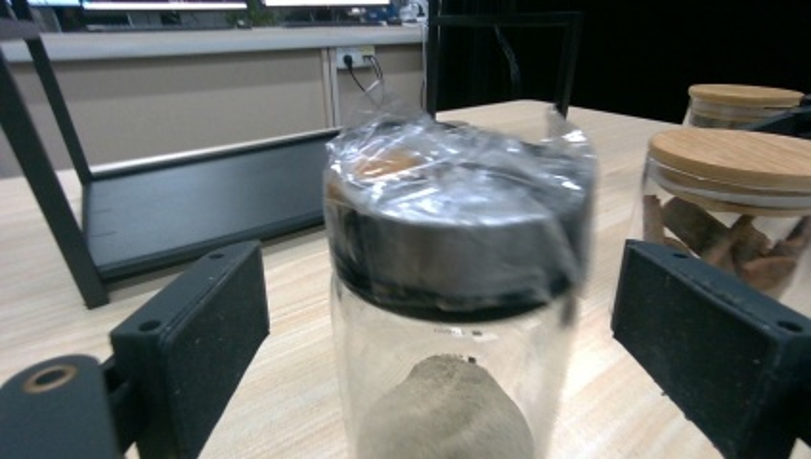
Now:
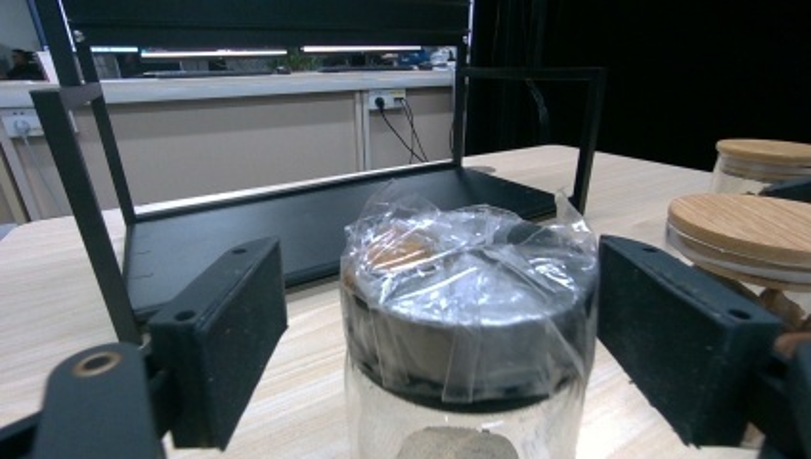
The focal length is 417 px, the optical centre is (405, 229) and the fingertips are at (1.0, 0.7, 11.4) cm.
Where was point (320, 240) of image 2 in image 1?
[293, 193]
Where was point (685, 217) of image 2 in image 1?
[666, 148]
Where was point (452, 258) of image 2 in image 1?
[444, 169]
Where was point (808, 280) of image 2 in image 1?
[782, 203]
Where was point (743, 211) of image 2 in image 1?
[720, 142]
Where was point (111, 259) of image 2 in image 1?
[70, 219]
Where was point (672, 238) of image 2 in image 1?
[651, 172]
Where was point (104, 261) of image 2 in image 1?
[62, 222]
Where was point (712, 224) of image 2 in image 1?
[692, 154]
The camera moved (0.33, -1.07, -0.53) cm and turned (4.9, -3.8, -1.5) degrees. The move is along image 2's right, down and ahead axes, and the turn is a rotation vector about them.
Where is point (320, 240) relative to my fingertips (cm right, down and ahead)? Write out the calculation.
In image 1: (293, 193)
Lens distortion: small
Corrected for the turn = (293, 193) rotated by (-4.9, 3.8, 1.5) degrees = (323, 227)
Shift in y = 227 - 240 = -13 px
Pixels from centre = 227 - 229 = -2 px
Depth = (focal length · move down - pixels from centre · move ahead) / shift = (417 · (-1.07) - (-2) · (-0.53)) / (-13) = (-446.19 - 1.06) / (-13) = -447.25 / (-13) = 34.4 cm
Right of the camera = (x - centre x) · depth / focal length = (320 - 405) · 34.4 / 417 = -7.0 cm
Down from the camera = (y - centre y) · depth / focal length = (240 - 229) · 34.4 / 417 = 0.9 cm
From the fingertips = (right, down, depth) - fingertips = (-7.0, 0.9, 34.4) - (1.0, 0.7, 11.4) = (-8.0, 0.2, 23.0) cm
Is that point where the fingertips would close? no
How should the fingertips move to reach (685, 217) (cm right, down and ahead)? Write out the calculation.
In image 1: (666, 148)
Lens distortion: small
Corrected for the turn = (666, 148) rotated by (-4.9, 3.8, 1.5) degrees = (704, 189)
Shift in y = 189 - 217 = -28 px
Pixels from centre = 189 - 229 = -40 px
Depth = (focal length · move down - pixels from centre · move ahead) / shift = (417 · (-1.07) - (-40) · (-0.53)) / (-28) = (-446.19 - 21.2) / (-28) = -467.39 / (-28) = 16.7 cm
Right of the camera ≈ 11.4 cm
Down from the camera ≈ -0.5 cm
From the fingertips = (right, down, depth) - fingertips = (11.4, -0.5, 16.7) - (1.0, 0.7, 11.4) = (10.4, -1.2, 5.3) cm
Is that point where the fingertips would close? no
